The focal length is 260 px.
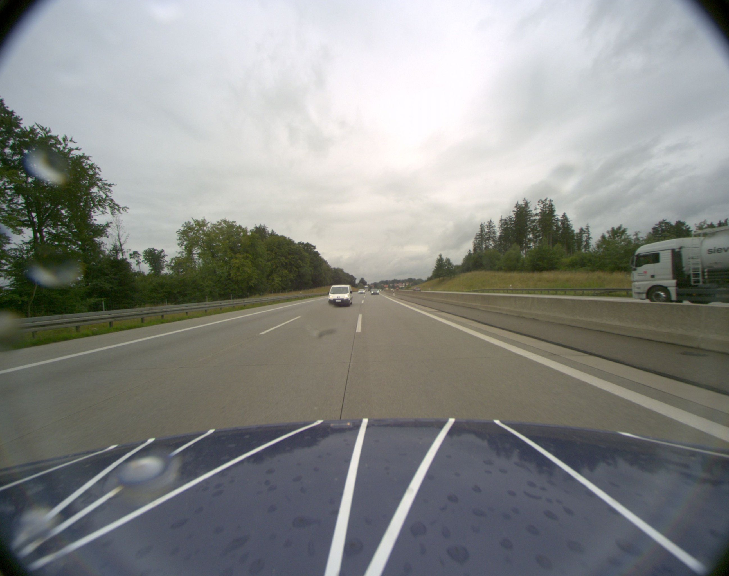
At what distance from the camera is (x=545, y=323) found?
31.7ft

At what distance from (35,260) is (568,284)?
2233 inches

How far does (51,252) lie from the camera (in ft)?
79.0

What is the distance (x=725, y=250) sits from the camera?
1135 cm

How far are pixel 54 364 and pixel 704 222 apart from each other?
60.7 metres

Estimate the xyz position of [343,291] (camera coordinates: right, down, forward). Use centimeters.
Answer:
(-213, 5, 2389)

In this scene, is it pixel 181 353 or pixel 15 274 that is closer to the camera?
pixel 181 353

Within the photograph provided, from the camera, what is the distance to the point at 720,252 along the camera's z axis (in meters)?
11.5

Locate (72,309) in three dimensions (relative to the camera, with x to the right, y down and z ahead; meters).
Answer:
(-29.91, 1.93, 26.06)

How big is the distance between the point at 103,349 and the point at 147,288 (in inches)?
1662

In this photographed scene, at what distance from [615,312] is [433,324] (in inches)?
218

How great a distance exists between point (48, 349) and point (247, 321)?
6.91 m

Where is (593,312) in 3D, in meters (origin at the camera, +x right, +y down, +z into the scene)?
(6.90, 0.64, 7.76)

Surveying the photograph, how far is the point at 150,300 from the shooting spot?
40.0 m

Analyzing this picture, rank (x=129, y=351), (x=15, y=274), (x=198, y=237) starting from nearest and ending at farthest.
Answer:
1. (x=129, y=351)
2. (x=15, y=274)
3. (x=198, y=237)

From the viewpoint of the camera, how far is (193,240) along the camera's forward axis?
1979 inches

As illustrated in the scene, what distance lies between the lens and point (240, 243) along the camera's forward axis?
2455 inches

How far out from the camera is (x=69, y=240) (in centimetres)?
2676

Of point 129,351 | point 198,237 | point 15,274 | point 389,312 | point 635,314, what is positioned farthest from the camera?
point 198,237

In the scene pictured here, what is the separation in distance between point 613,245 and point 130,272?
74338 mm

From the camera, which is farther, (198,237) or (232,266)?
(232,266)

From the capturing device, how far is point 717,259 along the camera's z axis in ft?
38.0
